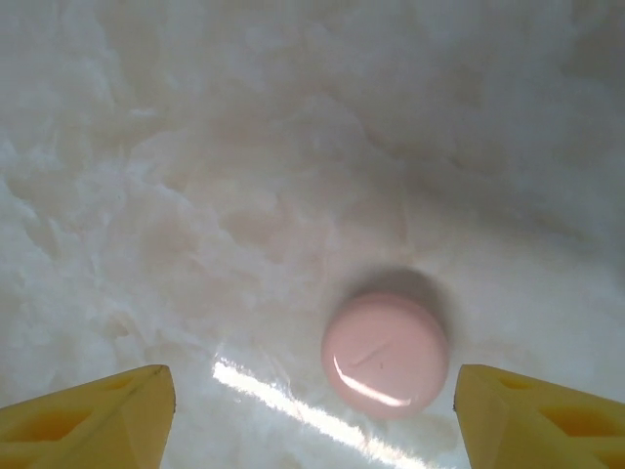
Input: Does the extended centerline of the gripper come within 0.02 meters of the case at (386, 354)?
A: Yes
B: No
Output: B
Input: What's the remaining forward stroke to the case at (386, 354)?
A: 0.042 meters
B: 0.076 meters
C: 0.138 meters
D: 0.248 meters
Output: A
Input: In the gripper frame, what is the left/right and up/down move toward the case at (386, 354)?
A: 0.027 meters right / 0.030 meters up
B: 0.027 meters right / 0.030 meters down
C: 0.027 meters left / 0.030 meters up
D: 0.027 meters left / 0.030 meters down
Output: B
